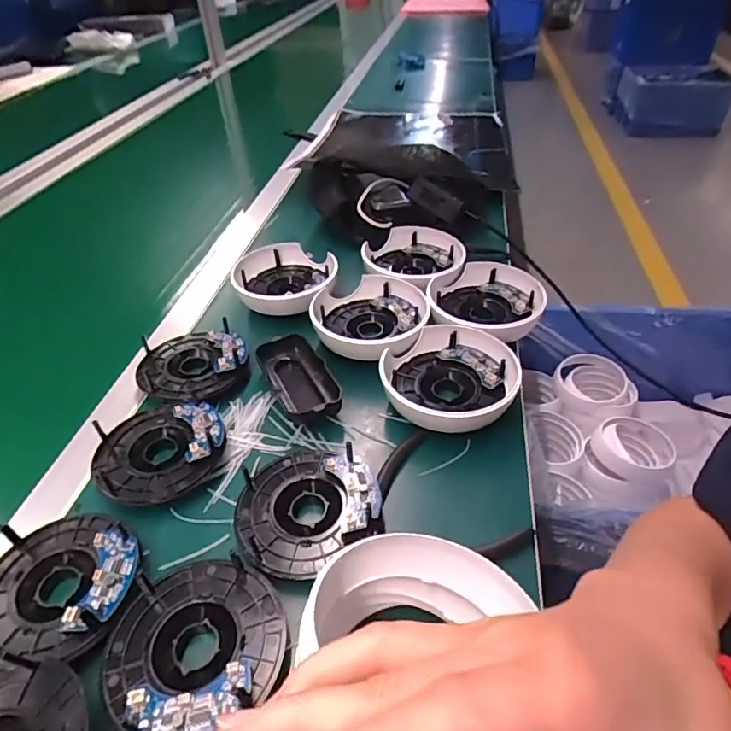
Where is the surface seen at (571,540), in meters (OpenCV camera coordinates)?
(0.229, 0.194, 0.567)

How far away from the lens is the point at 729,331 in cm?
86.3

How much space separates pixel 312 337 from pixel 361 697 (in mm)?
395

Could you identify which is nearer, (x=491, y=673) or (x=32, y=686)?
(x=491, y=673)

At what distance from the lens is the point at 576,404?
33.32 inches

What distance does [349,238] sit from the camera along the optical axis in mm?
696

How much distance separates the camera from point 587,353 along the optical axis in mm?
904

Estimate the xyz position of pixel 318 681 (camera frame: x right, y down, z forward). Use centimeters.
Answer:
(-1.4, 9.6, 15.6)

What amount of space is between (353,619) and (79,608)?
0.163 metres

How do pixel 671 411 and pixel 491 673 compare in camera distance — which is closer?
pixel 491 673

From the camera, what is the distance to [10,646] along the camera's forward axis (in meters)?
0.304

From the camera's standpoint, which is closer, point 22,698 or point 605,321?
point 22,698

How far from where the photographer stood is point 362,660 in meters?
0.158

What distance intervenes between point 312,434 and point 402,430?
7.7 centimetres

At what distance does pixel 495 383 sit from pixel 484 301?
5.49 inches

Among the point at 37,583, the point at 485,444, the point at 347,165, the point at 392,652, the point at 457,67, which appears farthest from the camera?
the point at 457,67

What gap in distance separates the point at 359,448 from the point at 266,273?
0.913 ft

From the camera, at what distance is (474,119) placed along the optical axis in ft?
3.911

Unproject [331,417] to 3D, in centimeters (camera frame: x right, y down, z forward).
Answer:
(-2.9, 4.5, 44.6)

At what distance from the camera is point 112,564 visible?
1.088 feet

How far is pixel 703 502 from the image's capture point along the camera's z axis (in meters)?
0.302

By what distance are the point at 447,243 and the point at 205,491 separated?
0.400 metres

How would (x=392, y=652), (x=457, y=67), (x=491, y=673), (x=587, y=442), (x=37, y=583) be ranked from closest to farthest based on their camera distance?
(x=491, y=673), (x=392, y=652), (x=37, y=583), (x=587, y=442), (x=457, y=67)
